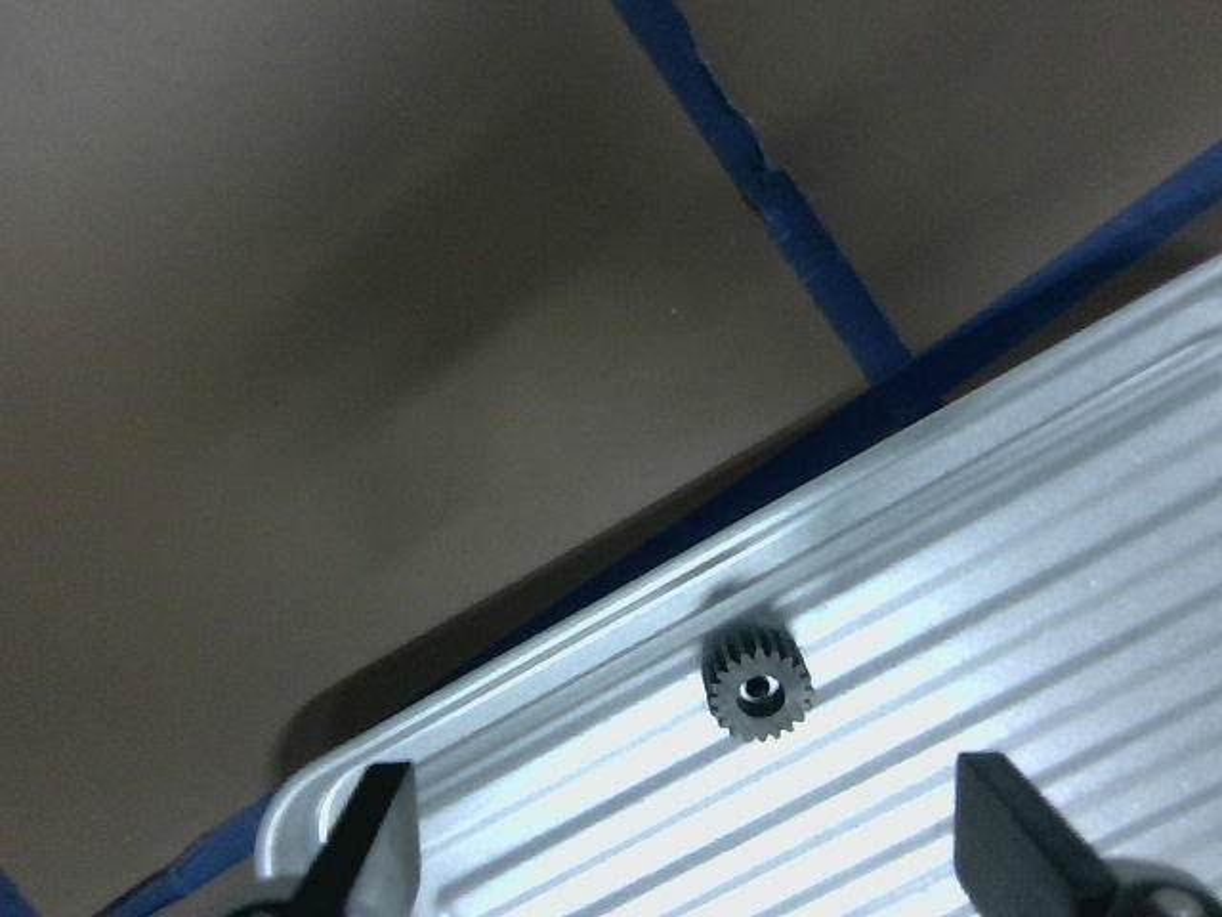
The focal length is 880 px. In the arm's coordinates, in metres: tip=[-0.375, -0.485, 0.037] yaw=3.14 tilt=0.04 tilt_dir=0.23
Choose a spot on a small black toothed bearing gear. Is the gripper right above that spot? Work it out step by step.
Small black toothed bearing gear: pixel (757, 679)
Where the gripper would land: (678, 714)
Offset right in the picture ≈ 0.017 m
Offset up in the picture ≈ 0.011 m
Picture right, in the arm's axes = (cos(yaw), sin(yaw)) = (cos(3.14), sin(3.14)) = (-1.000, 0.002)
Picture up, in the arm's axes = (-sin(yaw), cos(yaw)) = (-0.002, -1.000)
Move = offset right * picture right + offset up * picture up = 0.017 * (-1.000, 0.002) + 0.011 * (-0.002, -1.000) = (-0.017, -0.011) m
Goal = tip + move = (-0.375, -0.485) + (-0.017, -0.011) = (-0.392, -0.496) m
Length of the move = sqrt((-0.017)^2 + (-0.011)^2) = 0.02025 m
Lined up (within 0.02 m)? 0.02025 >= 0.02, so no
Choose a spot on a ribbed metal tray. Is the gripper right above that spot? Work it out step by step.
Ribbed metal tray: pixel (999, 581)
Where the gripper would land: (678, 714)
Offset right in the picture ≈ 0.068 m
Offset up in the picture ≈ 0.030 m
Picture right, in the arm's axes = (cos(yaw), sin(yaw)) = (cos(3.14), sin(3.14)) = (-1.000, 0.002)
Picture up, in the arm's axes = (-sin(yaw), cos(yaw)) = (-0.002, -1.000)
Move = offset right * picture right + offset up * picture up = 0.068 * (-1.000, 0.002) + 0.030 * (-0.002, -1.000) = (-0.068, -0.030) m
Goal = tip + move = (-0.375, -0.485) + (-0.068, -0.030) = (-0.443, -0.515) m
Length of the move = sqrt((-0.068)^2 + (-0.030)^2) = 0.074 m
Lined up (within 0.02 m)? 0.074 >= 0.02, so no
